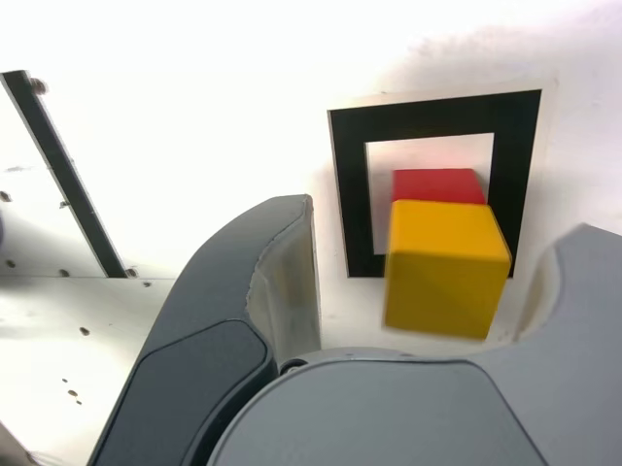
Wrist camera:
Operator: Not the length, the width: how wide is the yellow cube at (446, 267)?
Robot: About 0.041 m
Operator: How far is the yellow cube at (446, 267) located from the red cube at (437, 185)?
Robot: About 0.060 m
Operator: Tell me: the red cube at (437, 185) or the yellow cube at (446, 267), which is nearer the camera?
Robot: The yellow cube
